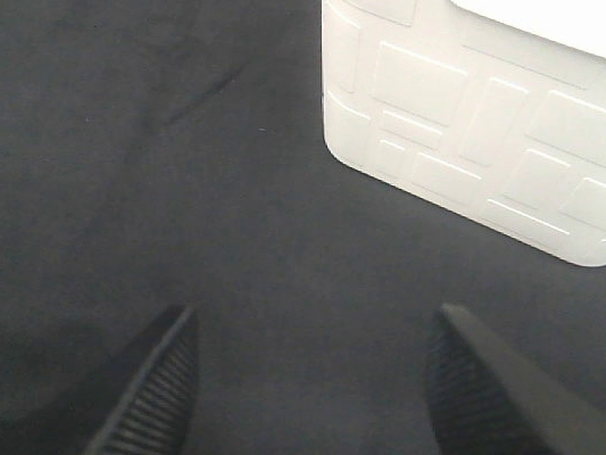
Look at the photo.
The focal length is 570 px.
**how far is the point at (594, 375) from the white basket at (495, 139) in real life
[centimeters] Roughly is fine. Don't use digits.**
Sixteen centimetres.

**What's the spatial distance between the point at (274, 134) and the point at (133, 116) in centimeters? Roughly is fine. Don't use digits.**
Eleven centimetres.

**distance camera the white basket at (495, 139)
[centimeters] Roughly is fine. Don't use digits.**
Twenty-nine centimetres.

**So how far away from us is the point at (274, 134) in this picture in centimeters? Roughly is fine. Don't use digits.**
Forty-two centimetres.

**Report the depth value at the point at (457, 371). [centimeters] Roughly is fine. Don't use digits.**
Ten centimetres.

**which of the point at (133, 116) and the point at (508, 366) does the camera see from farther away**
The point at (133, 116).

